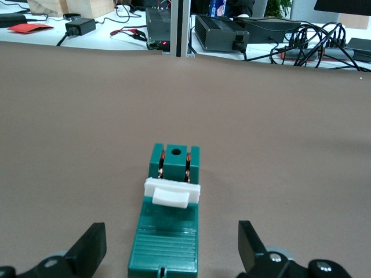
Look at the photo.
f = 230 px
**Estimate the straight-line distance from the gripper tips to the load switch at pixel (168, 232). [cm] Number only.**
1.7

